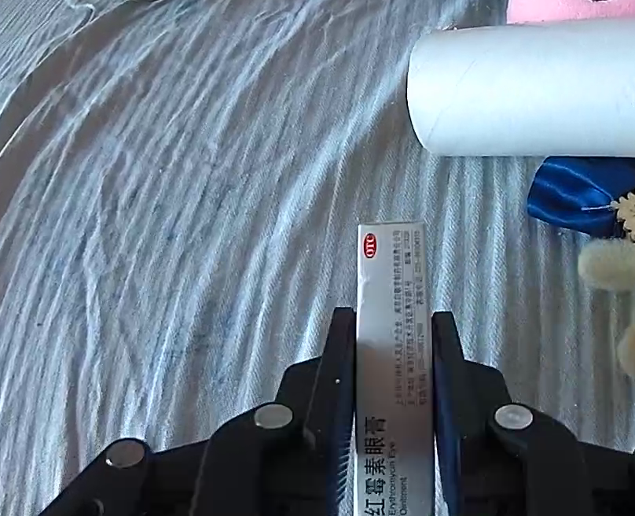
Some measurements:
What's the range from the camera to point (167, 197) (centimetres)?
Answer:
19.3
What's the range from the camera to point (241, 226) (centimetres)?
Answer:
18.0
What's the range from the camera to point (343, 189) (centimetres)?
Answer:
17.8
